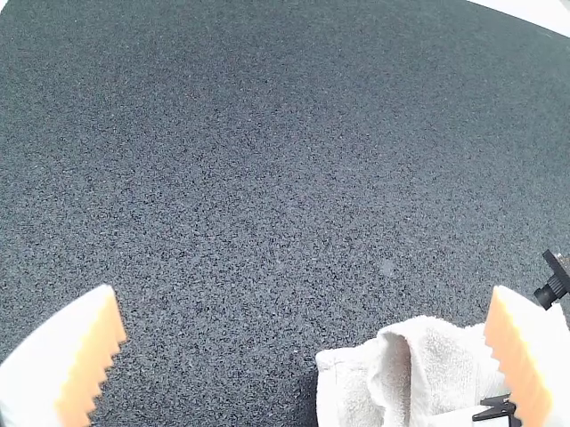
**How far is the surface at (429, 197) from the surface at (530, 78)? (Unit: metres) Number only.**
0.342

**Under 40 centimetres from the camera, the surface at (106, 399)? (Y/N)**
Y

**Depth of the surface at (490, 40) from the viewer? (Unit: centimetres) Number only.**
64.3

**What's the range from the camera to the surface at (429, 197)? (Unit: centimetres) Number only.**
42.4

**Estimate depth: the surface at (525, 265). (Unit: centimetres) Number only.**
41.5

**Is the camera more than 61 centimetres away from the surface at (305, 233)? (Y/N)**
N

